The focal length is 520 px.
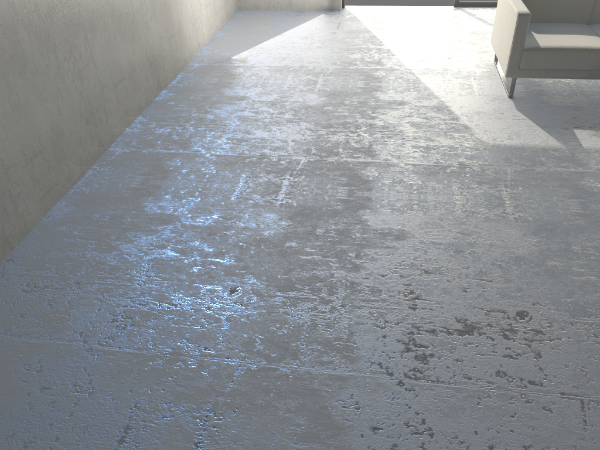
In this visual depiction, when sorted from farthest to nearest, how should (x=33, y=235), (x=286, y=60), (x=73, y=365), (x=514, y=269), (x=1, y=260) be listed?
(x=286, y=60), (x=33, y=235), (x=1, y=260), (x=514, y=269), (x=73, y=365)

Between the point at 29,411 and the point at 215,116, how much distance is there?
94.5 inches

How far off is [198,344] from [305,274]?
57cm

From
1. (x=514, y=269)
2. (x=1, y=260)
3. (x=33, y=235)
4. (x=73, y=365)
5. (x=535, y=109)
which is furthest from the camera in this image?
(x=535, y=109)

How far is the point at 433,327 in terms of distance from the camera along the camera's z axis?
2062mm

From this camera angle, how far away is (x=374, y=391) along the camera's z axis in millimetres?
1835

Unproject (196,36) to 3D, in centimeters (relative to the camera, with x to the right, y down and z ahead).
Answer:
(-96, -175, 481)

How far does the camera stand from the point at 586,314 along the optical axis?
2084 mm

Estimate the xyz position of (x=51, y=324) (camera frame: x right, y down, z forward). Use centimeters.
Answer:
(-103, 41, 215)

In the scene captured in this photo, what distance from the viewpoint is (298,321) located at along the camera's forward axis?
6.93 feet

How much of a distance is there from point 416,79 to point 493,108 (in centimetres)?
73

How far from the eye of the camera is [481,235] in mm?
2517

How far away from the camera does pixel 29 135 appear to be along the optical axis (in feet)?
8.60

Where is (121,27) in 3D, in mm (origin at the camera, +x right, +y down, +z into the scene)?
(-1187, -1316, 3457)

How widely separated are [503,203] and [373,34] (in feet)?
9.80

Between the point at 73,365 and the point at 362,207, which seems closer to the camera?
the point at 73,365

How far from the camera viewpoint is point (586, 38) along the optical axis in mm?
3626

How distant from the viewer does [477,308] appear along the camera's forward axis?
2.13 meters

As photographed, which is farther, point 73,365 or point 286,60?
point 286,60

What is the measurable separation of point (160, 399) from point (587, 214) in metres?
2.20

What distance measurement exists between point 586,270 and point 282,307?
135cm

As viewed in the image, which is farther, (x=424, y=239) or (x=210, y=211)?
(x=210, y=211)

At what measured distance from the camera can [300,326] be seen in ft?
6.86
